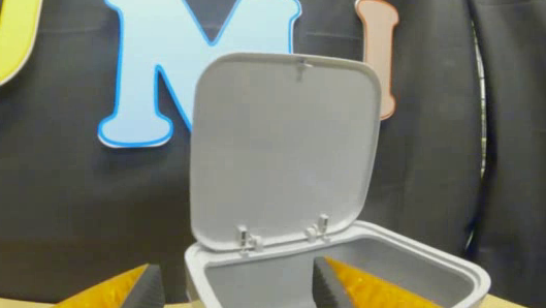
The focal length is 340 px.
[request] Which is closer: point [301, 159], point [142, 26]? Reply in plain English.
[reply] Point [301, 159] and point [142, 26] differ in depth, and the closer of them is point [301, 159].
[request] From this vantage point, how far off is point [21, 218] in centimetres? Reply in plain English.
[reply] Looking through the camera, point [21, 218] is about 45.5 cm away.
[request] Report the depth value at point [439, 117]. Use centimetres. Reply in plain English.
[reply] The camera's distance to point [439, 117] comes out to 87.3 cm.
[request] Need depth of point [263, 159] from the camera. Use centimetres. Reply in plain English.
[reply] Point [263, 159] appears at a camera distance of 32.2 cm.
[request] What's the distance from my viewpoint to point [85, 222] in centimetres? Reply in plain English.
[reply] The distance between the lens and point [85, 222] is 51.1 cm.
